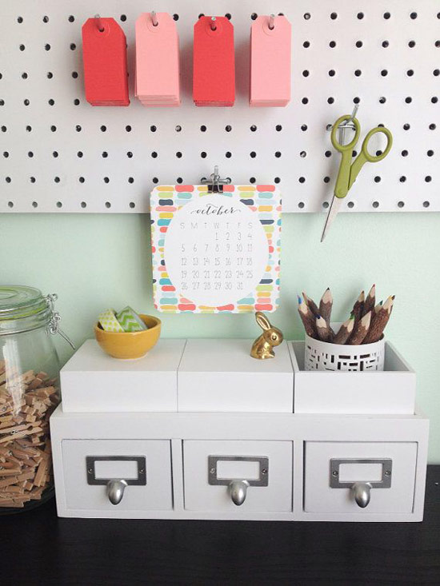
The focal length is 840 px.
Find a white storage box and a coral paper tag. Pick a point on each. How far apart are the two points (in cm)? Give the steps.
White storage box: pixel (354, 386), depth ≈ 78.1 cm
Coral paper tag: pixel (270, 61), depth ≈ 76.7 cm
Offset across the image ≈ 30.7 cm
Depth offset = 78.1 − 76.7 = 1.4 cm
Straight-line distance = √(offset across the image² + depth offset²) = √(30.7² + 1.4²) = 30.7 cm
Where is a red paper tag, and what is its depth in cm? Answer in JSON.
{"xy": [214, 62], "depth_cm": 77.2}
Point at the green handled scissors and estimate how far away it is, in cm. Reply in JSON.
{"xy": [353, 167], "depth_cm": 81.1}
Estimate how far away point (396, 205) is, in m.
0.84
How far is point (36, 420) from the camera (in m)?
0.81
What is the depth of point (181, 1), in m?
0.81
